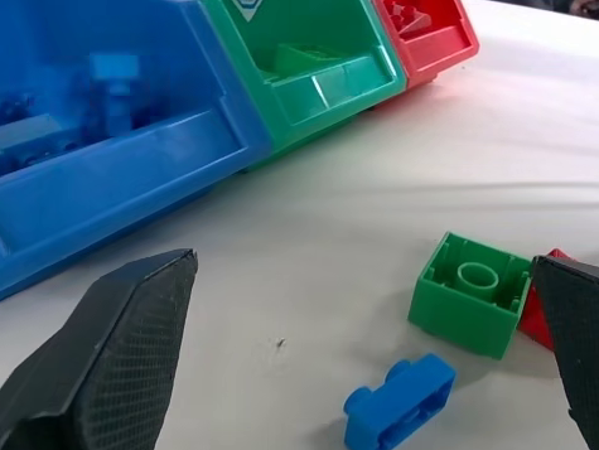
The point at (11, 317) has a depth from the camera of 17 cm.
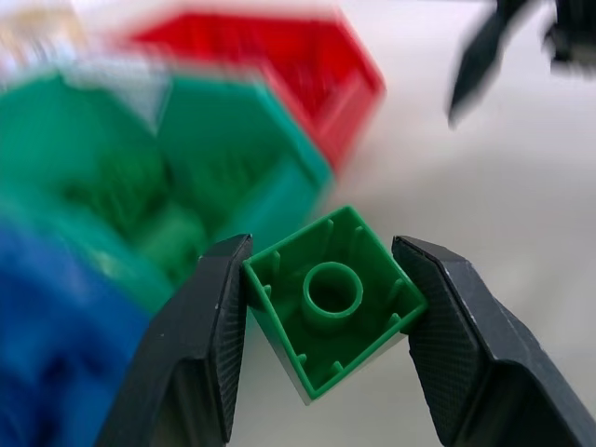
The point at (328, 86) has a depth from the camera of 28 cm.
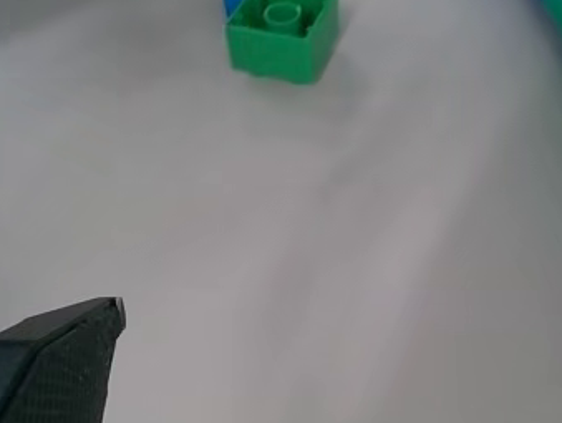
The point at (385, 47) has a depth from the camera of 26 cm.
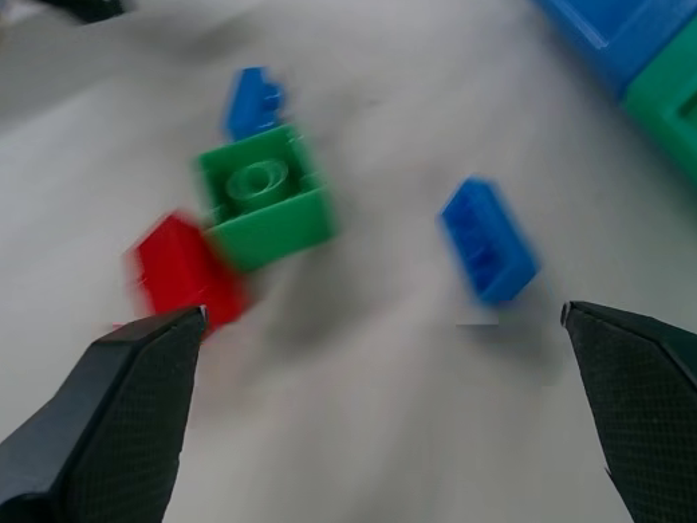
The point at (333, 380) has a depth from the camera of 14 cm.
